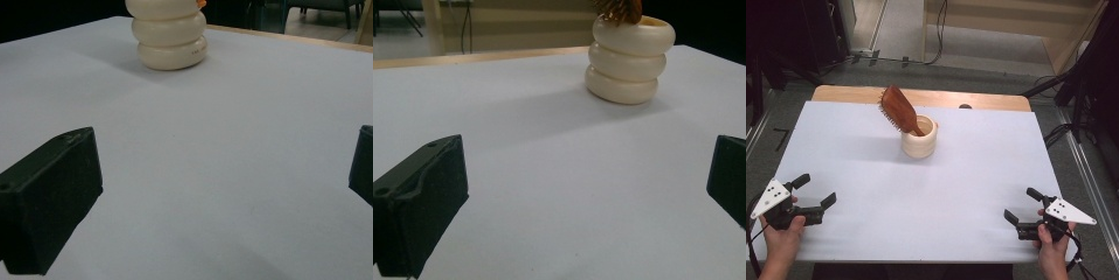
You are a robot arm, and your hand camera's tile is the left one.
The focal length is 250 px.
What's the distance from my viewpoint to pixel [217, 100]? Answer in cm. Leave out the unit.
27.5
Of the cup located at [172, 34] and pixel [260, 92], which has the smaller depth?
pixel [260, 92]
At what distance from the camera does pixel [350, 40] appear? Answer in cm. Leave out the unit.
245.5
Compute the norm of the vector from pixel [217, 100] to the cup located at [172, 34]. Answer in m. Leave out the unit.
0.116
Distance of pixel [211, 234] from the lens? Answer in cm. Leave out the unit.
14.8
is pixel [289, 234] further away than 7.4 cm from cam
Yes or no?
Yes
